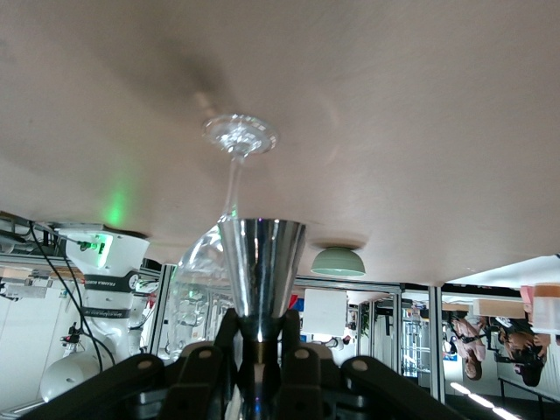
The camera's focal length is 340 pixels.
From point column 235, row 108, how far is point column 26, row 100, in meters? Just about 0.183 m.
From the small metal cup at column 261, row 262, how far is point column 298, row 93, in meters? Just about 0.157 m.
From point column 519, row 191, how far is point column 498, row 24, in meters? Just about 0.277 m.
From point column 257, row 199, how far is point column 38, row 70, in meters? Just about 0.305 m.
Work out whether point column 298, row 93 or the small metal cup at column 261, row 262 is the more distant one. Looks like point column 298, row 93.
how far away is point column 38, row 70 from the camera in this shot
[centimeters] About 24.7 cm from the camera.
